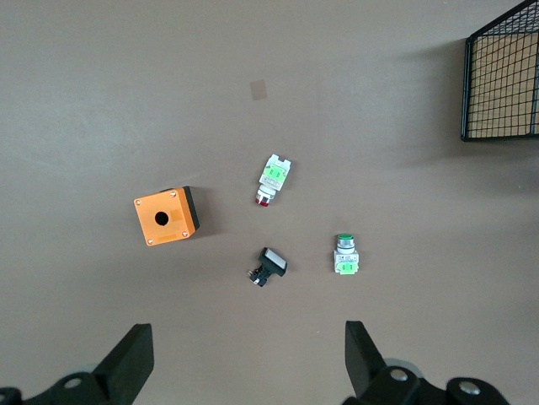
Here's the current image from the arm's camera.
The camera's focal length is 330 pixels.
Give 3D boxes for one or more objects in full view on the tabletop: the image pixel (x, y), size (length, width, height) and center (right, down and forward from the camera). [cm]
- orange box: [165, 216]; [8.0, 7.7, 6.3]; [-16.0, 1.8, 53.3] cm

